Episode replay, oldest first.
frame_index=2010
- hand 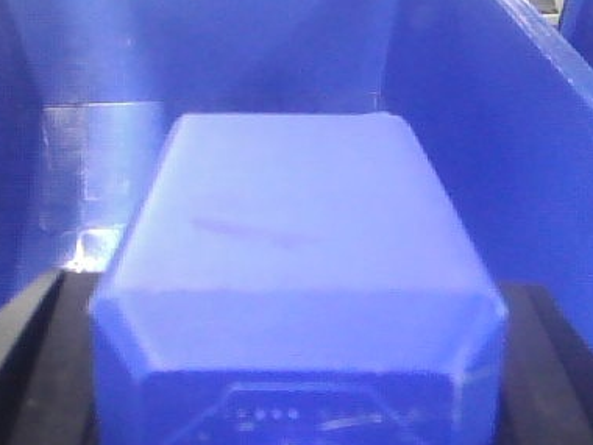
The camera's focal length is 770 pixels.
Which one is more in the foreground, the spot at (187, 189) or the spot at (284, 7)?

Going with the spot at (187, 189).

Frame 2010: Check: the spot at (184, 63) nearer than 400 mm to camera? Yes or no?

No

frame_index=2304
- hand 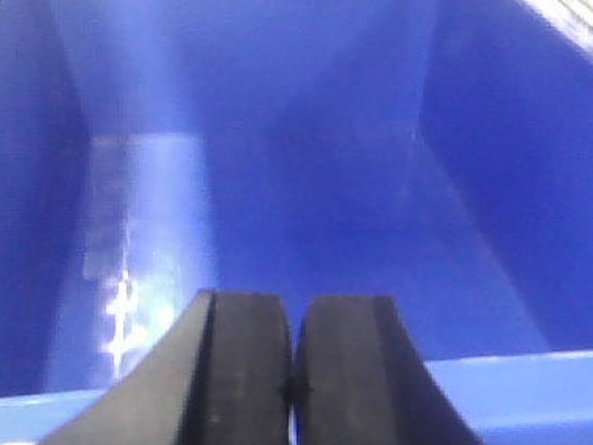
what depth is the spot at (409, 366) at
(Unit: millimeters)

Depth: 103 mm.

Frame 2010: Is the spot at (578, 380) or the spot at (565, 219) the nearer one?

Closer: the spot at (578, 380)

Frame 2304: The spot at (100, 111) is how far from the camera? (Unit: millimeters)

Depth: 631 mm.

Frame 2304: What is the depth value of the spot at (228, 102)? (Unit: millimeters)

Roughly 642 mm from the viewpoint.

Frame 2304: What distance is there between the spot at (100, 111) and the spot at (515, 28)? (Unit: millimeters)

Somewhere around 336 mm.

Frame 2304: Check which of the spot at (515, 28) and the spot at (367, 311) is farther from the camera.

The spot at (515, 28) lies farther out.

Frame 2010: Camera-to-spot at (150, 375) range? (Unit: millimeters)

About 75 mm from the camera.

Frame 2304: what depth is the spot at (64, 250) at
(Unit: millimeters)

It's about 521 mm away.

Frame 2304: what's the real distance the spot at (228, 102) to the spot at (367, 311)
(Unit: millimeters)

approx 540 mm

